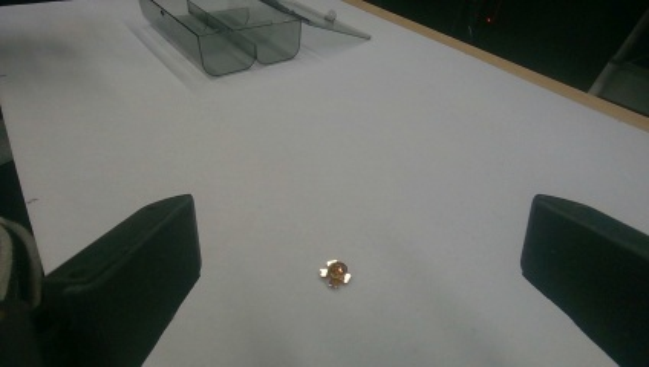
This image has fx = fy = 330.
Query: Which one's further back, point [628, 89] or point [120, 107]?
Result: point [628, 89]
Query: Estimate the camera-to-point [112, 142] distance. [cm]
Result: approximately 25.9 centimeters
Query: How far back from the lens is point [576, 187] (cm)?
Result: approximately 27.7 centimeters
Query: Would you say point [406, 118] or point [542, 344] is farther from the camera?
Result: point [406, 118]
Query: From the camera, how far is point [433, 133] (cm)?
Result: approximately 31.3 centimeters
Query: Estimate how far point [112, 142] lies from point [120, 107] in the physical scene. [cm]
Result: approximately 5.5 centimeters
